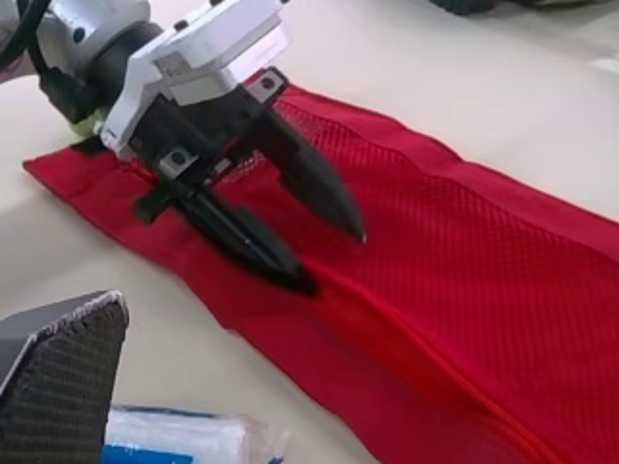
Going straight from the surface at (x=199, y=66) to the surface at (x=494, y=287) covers 6 inches.
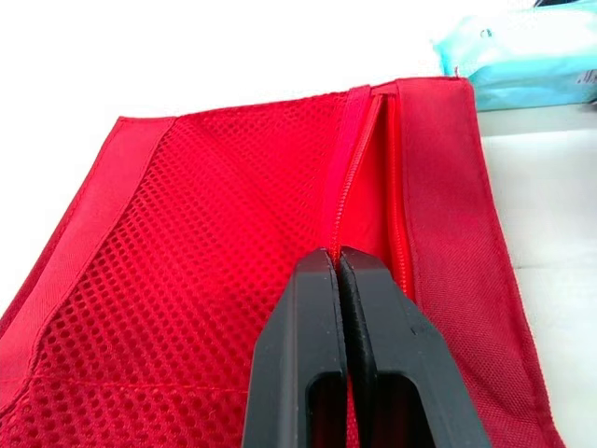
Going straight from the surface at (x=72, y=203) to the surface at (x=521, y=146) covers 8 inches.
